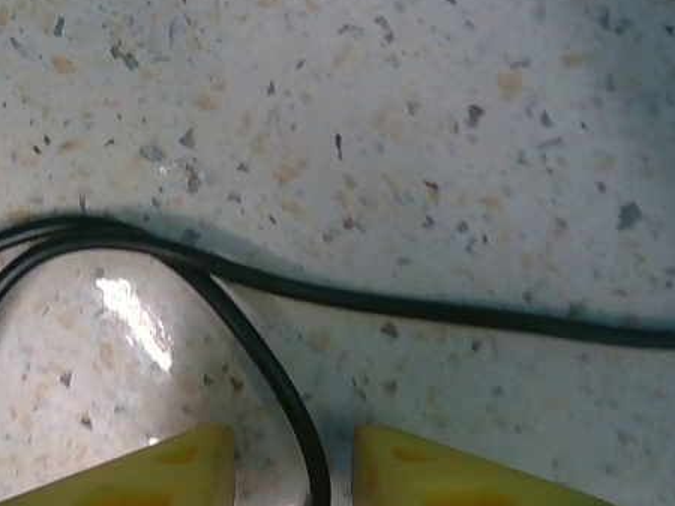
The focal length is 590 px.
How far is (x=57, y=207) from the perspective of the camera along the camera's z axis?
93mm

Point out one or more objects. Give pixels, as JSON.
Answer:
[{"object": "cable", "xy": [432, 310]}]

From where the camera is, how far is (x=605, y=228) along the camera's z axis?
92 mm

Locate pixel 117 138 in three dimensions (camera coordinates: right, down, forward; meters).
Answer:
(-0.035, -0.018, 0.091)

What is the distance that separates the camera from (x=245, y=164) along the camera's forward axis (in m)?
0.09

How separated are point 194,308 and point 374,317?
0.096 ft

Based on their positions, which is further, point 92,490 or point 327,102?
point 327,102

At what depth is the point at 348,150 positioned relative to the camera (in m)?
0.09

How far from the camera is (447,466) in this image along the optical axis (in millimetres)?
77

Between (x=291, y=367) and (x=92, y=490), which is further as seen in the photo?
(x=291, y=367)

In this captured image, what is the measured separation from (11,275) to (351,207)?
0.187ft

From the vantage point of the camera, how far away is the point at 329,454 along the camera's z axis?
0.10 m

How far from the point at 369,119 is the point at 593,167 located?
34 millimetres

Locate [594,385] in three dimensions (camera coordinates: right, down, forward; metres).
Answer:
(0.040, 0.021, 0.096)

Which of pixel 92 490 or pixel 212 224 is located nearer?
pixel 92 490

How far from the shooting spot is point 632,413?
97 mm

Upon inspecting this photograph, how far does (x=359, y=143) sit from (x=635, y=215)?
0.04 m

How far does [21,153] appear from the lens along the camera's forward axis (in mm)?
91
